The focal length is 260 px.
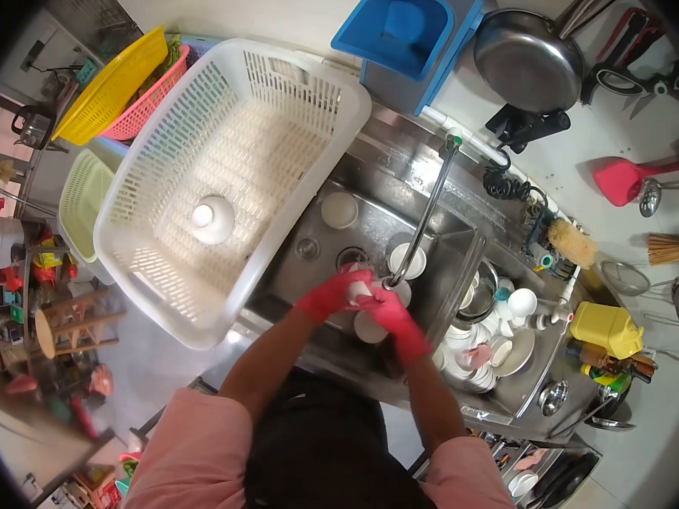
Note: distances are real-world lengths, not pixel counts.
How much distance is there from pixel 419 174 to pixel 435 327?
0.39 m

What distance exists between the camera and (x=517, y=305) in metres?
0.73

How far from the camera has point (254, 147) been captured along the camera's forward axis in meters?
0.57

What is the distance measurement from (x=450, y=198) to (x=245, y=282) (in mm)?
522

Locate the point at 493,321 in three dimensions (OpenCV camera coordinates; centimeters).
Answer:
(54.9, 23.5, 78.9)

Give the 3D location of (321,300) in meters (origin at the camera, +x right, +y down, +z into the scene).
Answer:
(-0.036, 0.090, 0.503)

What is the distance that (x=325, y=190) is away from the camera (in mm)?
856

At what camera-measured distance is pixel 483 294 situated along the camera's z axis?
2.658 feet

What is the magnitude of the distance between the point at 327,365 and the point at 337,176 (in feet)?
1.99

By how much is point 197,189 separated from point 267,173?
0.618ft

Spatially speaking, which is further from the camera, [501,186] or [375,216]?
[375,216]

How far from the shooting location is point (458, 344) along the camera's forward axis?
77.9 centimetres

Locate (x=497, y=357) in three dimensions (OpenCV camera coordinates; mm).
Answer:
(573, 375, 767)

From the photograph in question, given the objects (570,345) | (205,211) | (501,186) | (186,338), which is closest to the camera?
(186,338)

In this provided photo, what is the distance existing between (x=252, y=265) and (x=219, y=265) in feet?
0.76

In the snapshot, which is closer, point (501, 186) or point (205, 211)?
point (501, 186)

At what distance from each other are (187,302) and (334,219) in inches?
19.37

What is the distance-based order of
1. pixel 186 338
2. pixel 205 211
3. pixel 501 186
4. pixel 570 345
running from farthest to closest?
1. pixel 570 345
2. pixel 205 211
3. pixel 501 186
4. pixel 186 338

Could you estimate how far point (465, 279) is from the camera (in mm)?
608

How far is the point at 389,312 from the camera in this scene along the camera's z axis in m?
0.51

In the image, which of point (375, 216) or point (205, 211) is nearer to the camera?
point (205, 211)

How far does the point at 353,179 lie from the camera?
0.84 m

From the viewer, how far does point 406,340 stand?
0.48 m
